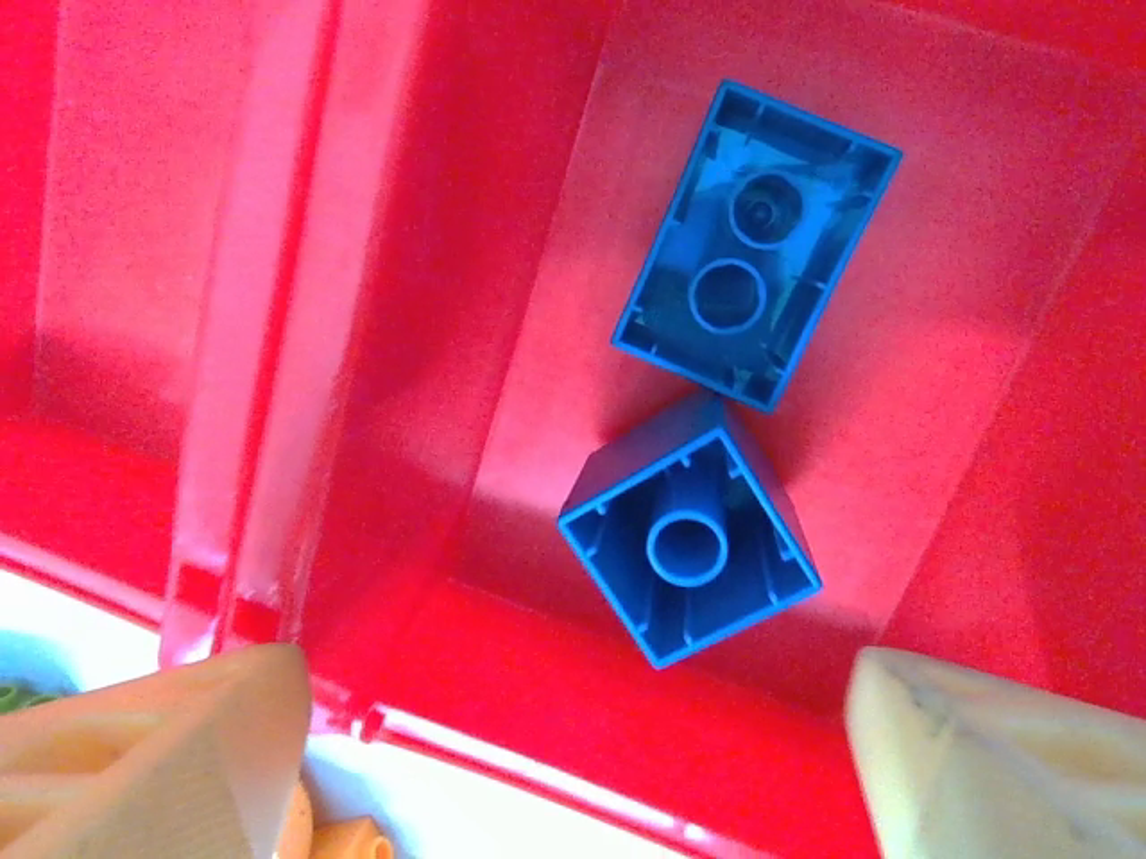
**Question:** Looking at the blue brick near (781, 187), how wide is it? I need it in centimetres. Reply in plain English.
**Answer:** Approximately 3.2 cm.

**Question:** Looking at this photo, what's the depth of the blue brick near (781, 187)? I need it in centimetres. Reply in plain English.
**Answer:** 12.7 cm from the camera.

**Question:** how big is the blue brick near (781, 187) lengthwise
I need it in centimetres. Reply in plain English.
**Answer:** Around 4.8 cm, longest side.

